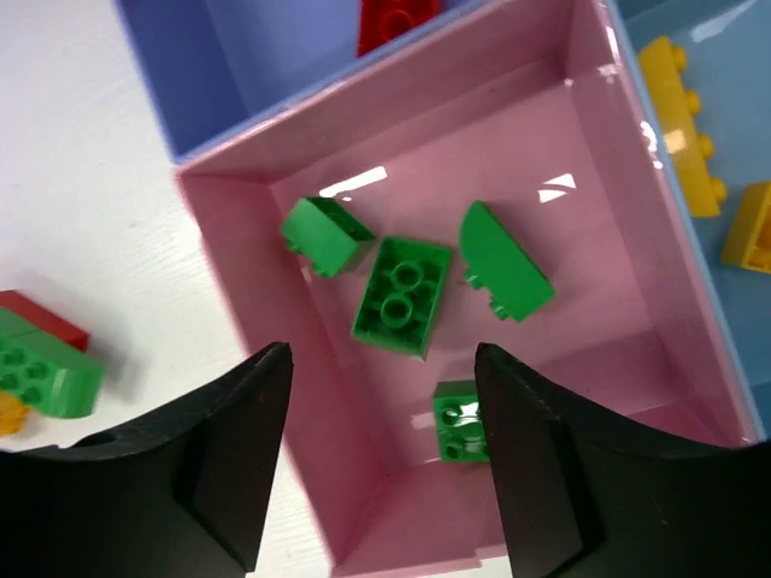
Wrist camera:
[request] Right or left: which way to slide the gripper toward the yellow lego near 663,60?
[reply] right
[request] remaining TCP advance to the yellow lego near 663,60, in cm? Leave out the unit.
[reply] 8.0
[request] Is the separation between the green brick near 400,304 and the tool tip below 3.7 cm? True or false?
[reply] False
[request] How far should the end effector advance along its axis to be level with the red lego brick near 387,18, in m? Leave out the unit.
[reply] 0.124
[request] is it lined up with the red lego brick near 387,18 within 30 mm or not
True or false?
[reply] False
